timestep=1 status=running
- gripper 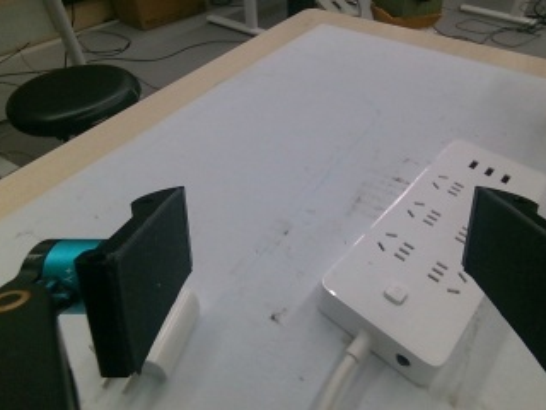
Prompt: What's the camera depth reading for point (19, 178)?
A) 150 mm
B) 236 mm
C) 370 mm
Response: C

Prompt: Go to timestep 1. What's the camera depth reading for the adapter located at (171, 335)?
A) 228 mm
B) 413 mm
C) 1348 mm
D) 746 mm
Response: A

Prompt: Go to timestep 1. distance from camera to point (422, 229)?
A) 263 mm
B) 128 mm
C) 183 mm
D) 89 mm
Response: A

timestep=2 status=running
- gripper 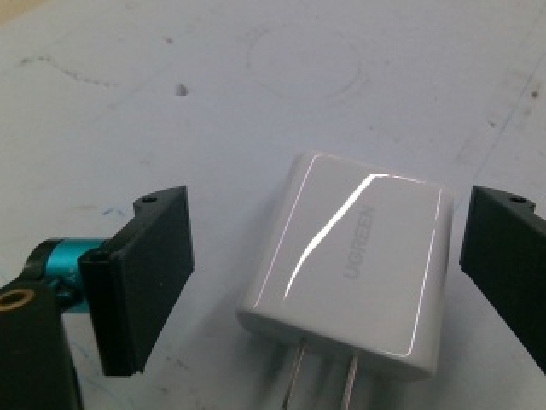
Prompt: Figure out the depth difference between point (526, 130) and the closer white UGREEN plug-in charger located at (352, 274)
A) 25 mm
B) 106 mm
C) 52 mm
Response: C

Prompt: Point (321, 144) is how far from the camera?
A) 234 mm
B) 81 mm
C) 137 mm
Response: C

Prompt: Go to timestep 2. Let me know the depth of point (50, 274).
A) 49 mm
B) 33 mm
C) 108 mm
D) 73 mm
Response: D

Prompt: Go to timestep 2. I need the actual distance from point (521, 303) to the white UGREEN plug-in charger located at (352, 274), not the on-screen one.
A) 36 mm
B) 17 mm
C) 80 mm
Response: A

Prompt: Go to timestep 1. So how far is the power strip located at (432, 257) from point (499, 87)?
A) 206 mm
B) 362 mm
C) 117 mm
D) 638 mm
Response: B

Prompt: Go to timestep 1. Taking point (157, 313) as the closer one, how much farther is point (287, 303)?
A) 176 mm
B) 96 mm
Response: A

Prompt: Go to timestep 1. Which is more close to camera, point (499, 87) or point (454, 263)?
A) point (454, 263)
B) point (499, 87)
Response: A

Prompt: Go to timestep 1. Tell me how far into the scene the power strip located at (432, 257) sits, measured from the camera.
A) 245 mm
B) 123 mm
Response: A

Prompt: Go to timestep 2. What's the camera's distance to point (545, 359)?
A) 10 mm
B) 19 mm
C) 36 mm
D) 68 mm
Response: D

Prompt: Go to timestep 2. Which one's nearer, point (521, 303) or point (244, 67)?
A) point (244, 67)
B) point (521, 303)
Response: B

